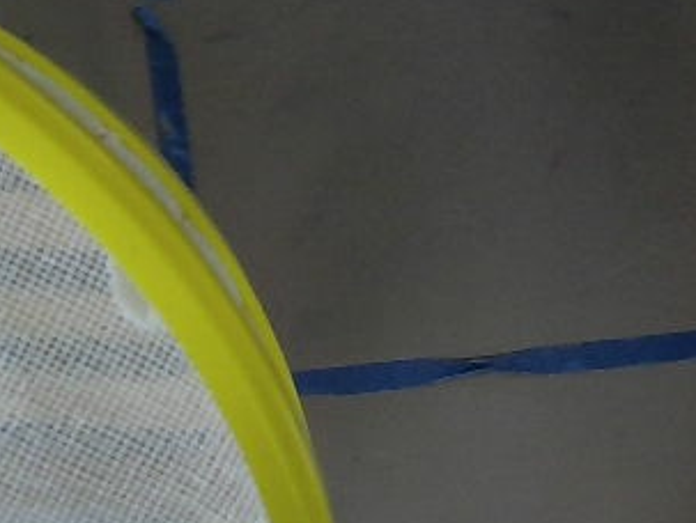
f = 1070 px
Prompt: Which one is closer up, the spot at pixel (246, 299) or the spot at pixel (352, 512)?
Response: the spot at pixel (246, 299)

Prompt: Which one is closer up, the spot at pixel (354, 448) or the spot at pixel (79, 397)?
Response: the spot at pixel (79, 397)

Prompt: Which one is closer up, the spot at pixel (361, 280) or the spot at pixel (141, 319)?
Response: the spot at pixel (141, 319)

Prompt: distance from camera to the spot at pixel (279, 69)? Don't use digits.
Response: thirty-five centimetres

